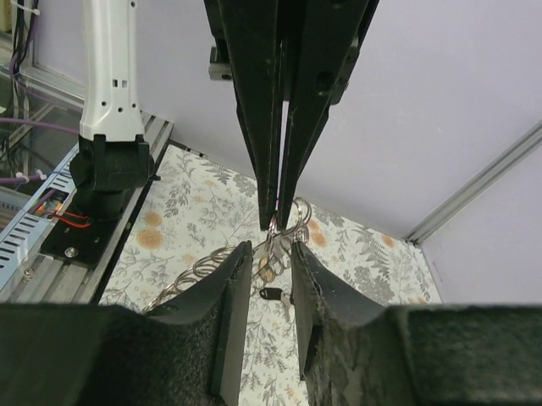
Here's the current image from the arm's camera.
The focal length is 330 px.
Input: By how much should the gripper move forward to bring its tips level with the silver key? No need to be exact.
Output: About 16 centimetres.
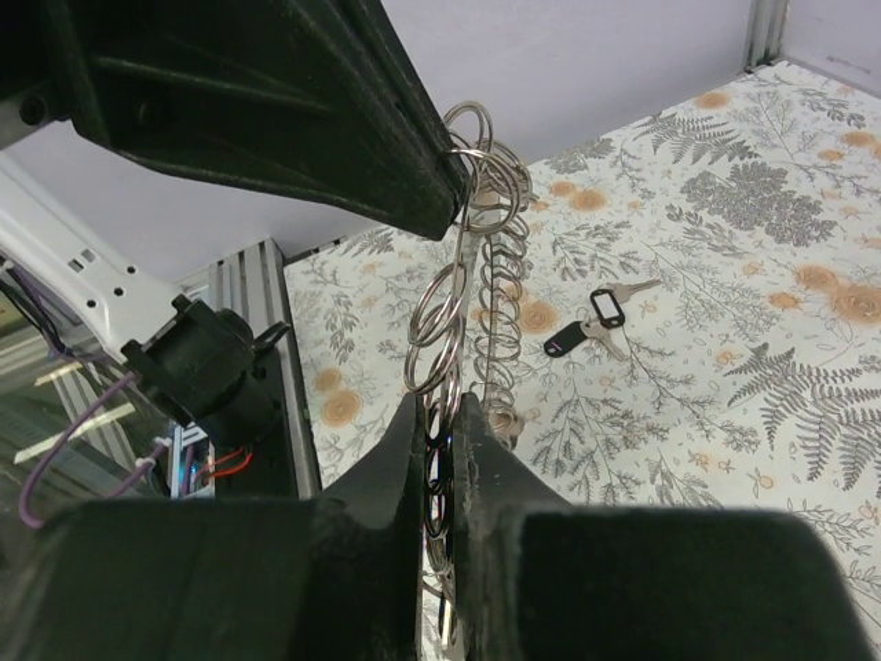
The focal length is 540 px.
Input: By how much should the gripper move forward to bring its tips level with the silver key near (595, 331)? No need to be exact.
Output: About 23 centimetres.
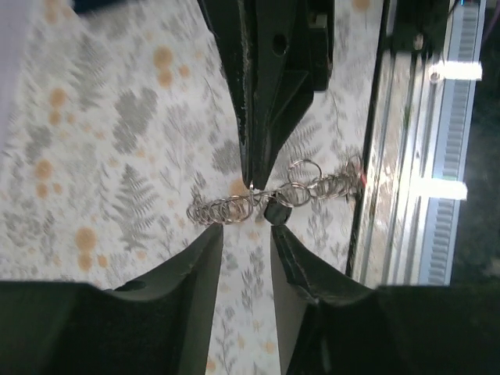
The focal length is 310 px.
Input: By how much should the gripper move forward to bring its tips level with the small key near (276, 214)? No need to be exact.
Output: About 3 centimetres.
